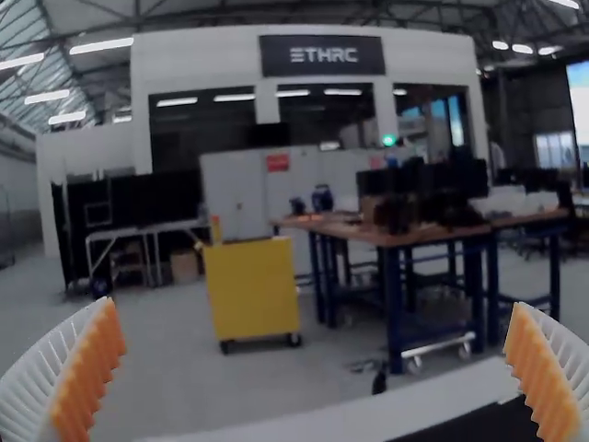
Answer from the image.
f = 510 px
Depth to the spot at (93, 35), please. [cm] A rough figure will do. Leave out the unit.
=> 526
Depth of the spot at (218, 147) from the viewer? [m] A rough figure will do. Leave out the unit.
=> 5.36
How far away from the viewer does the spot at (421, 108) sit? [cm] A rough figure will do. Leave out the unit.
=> 601
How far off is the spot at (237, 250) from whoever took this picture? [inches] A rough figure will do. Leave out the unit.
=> 129
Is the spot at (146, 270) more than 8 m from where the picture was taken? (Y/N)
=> N
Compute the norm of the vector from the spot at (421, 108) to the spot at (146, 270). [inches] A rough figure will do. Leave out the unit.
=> 151
